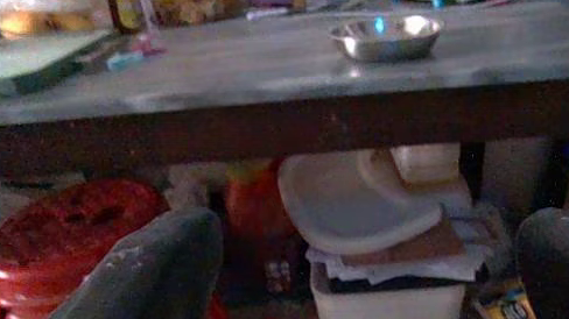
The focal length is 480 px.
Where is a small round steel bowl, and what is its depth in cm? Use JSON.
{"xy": [385, 43], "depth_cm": 49.0}
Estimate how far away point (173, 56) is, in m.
0.603
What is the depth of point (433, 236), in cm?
93.8
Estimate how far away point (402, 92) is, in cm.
48.9
